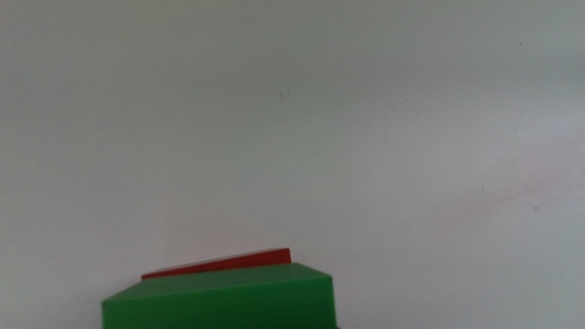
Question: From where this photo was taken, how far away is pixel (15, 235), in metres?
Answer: It's roughly 0.19 metres from the lens.

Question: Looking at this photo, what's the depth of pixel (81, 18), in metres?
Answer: I'd say 0.19 metres.

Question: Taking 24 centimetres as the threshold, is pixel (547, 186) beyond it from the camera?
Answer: no

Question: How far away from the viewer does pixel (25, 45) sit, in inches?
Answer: 7 inches.

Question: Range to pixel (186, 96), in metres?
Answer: 0.19 metres.

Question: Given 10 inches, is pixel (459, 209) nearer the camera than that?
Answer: yes

